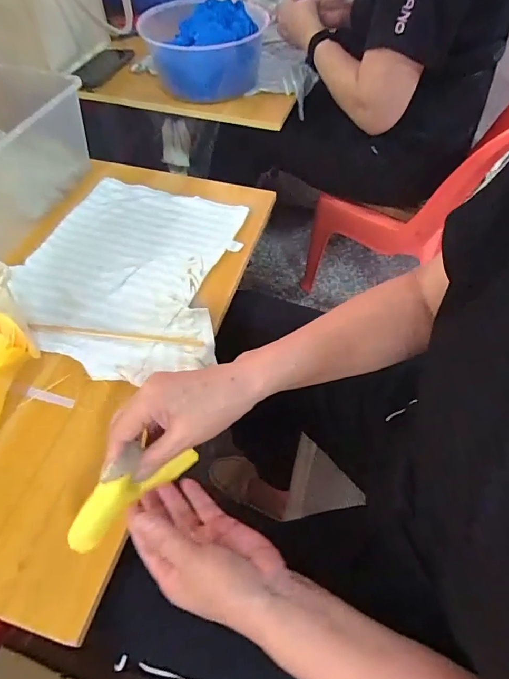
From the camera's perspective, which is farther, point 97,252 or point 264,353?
point 97,252

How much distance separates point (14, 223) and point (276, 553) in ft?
1.875

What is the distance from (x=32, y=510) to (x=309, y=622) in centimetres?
27.7

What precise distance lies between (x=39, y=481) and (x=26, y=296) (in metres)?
0.243

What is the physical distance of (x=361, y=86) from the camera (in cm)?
60.5

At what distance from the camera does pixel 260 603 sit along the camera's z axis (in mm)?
307

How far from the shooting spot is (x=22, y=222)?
0.614m

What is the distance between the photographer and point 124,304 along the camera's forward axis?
0.532 meters

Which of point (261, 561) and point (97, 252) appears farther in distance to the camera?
point (97, 252)

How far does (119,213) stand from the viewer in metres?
0.627

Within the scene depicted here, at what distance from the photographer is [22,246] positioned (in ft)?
2.076

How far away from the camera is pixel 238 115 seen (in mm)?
689

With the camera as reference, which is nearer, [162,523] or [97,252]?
[162,523]

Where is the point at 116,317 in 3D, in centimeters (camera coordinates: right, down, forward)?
(-17.3, -3.1, 52.2)

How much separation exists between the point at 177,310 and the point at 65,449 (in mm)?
197

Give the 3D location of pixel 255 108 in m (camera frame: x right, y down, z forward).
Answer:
(0.003, -0.415, 0.700)

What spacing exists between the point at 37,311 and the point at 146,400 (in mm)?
286

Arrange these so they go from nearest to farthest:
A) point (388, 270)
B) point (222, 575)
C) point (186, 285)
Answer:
point (222, 575) → point (186, 285) → point (388, 270)

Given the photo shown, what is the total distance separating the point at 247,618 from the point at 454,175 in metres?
0.712

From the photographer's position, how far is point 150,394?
334 millimetres

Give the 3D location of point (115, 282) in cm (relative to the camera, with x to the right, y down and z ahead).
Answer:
(-18.4, -7.9, 54.9)

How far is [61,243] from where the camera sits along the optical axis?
596mm

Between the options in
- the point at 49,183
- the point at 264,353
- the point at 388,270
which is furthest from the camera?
the point at 388,270
